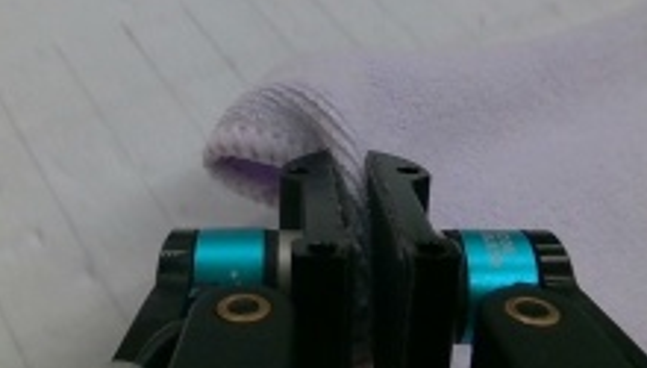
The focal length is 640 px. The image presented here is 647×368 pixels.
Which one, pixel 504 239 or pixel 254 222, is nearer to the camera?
pixel 504 239

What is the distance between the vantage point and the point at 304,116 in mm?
131

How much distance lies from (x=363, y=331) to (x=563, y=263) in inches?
1.15

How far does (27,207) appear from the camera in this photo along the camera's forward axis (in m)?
0.14

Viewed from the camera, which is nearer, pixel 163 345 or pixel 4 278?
pixel 163 345

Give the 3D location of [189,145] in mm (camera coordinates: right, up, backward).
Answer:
(-34, 10, -158)

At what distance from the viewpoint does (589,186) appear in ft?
0.58

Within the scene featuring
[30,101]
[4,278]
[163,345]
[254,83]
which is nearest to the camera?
[163,345]

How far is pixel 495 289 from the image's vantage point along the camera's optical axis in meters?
0.08

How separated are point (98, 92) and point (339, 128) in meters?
0.07

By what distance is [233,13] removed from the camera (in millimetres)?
190

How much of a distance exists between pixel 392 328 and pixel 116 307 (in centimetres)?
6.9

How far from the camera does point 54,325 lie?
12.5cm

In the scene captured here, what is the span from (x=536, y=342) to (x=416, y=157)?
101mm

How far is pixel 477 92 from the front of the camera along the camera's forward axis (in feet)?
0.58

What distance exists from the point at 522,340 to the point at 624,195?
12.7cm

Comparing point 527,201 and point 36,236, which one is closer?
point 36,236

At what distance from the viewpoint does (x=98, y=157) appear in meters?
0.15

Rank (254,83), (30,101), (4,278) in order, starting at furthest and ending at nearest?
1. (254,83)
2. (30,101)
3. (4,278)

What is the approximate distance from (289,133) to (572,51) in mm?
113

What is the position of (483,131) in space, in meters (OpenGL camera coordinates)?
(0.043, 0.014, -0.174)

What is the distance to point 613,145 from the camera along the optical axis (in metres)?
0.19

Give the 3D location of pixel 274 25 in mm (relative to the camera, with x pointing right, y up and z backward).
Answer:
(-15, 48, -191)
